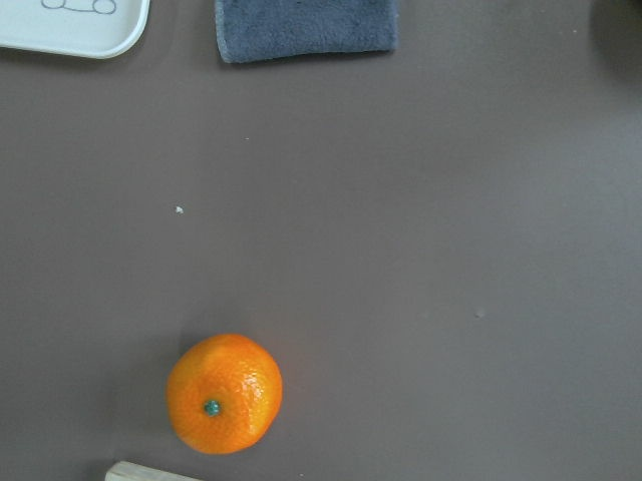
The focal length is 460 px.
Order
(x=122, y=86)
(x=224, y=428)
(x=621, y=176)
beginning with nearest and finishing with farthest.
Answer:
1. (x=224, y=428)
2. (x=621, y=176)
3. (x=122, y=86)

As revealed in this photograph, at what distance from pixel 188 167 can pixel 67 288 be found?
128 millimetres

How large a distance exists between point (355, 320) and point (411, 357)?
1.78 inches

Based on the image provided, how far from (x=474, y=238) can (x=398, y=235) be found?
1.99 inches

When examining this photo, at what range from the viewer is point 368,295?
31.9 cm

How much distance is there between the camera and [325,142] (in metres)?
0.323

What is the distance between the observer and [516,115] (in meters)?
0.308

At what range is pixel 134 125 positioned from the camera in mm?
338

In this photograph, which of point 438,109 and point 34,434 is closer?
point 438,109

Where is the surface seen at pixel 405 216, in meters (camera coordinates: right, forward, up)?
(0.057, 0.316, 0.015)

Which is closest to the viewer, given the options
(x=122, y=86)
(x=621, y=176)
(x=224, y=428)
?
(x=224, y=428)

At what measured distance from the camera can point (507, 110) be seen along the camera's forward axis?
1.014 feet

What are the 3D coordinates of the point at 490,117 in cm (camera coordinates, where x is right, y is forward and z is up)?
(11.2, 31.0, 8.1)

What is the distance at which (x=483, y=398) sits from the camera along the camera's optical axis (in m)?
0.310

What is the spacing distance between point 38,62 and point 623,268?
438mm

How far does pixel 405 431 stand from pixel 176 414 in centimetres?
15.1

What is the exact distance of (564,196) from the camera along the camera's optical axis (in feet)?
1.000

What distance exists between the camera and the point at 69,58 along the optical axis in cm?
34.4

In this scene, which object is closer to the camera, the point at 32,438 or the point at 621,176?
the point at 621,176

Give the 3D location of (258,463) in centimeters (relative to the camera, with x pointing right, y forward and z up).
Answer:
(-4.5, 32.5, -15.8)

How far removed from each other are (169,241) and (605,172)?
300 mm

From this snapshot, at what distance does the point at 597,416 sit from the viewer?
30.2cm
